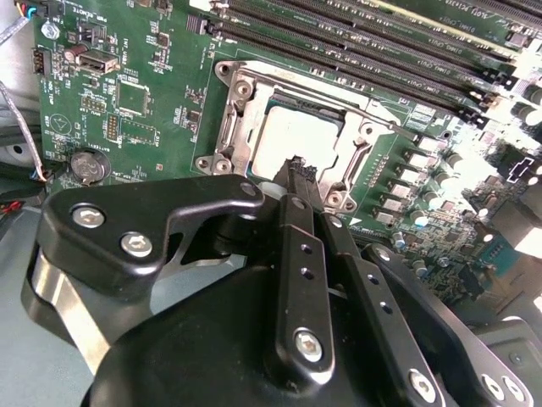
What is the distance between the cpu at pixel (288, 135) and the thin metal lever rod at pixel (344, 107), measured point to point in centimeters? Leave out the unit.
3.3
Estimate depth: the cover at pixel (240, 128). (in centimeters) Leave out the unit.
18.1
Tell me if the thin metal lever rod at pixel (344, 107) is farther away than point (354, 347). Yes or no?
yes
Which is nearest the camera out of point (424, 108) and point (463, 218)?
point (424, 108)
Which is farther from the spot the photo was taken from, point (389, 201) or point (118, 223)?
point (389, 201)
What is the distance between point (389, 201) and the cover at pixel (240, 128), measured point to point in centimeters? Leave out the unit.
9.8
